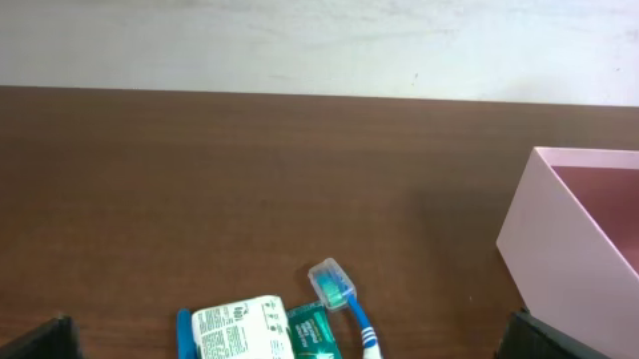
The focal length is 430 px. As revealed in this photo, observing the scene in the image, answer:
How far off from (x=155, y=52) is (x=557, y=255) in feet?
1.708

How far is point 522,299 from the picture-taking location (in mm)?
324

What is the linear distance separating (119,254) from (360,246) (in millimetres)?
193

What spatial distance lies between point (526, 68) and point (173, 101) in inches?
18.75

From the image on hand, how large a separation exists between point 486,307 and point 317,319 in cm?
12.5

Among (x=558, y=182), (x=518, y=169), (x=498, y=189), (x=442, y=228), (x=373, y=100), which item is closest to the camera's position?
(x=558, y=182)

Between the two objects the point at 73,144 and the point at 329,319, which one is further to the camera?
the point at 73,144

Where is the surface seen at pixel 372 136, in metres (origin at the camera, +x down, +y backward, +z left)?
(-0.051, -0.519, -0.061)

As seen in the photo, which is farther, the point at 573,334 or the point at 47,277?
the point at 47,277

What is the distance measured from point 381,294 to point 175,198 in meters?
0.208

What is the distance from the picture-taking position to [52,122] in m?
0.506

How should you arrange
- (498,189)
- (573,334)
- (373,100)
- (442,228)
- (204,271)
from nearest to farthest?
(573,334) → (204,271) → (442,228) → (498,189) → (373,100)

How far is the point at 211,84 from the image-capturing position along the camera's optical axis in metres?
0.599

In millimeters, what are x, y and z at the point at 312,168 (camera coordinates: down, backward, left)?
(-12, -452, 8)

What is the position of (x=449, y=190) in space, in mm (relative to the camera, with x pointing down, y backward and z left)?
(11, -434, -127)

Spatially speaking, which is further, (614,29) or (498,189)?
(614,29)

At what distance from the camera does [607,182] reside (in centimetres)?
32.6

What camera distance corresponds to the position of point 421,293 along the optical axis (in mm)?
320

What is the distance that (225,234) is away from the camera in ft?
1.177

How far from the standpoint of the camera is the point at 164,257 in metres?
0.333

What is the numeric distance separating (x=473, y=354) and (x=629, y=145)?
39.9cm

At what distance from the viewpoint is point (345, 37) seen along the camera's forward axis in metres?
0.568

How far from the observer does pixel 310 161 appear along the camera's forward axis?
0.465m
